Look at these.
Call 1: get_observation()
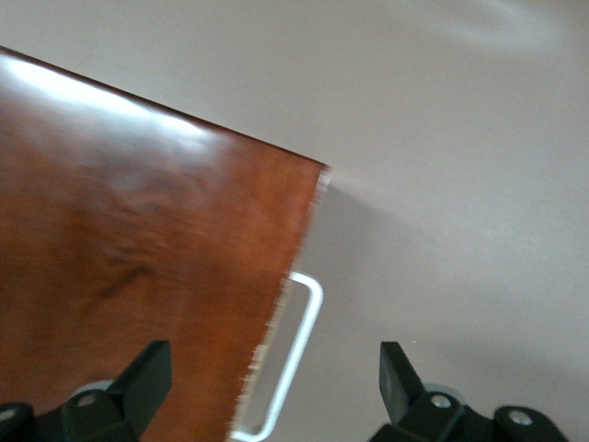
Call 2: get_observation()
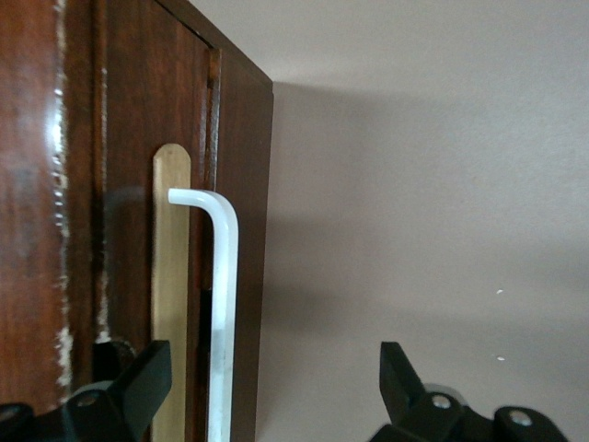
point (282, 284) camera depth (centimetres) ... 32
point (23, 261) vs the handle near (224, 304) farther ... handle near (224, 304)
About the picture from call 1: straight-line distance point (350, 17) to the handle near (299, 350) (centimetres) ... 44
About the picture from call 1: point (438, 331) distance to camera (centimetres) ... 48
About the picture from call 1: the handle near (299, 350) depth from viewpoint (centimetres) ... 48
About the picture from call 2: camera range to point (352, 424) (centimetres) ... 32
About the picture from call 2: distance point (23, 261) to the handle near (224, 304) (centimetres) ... 8
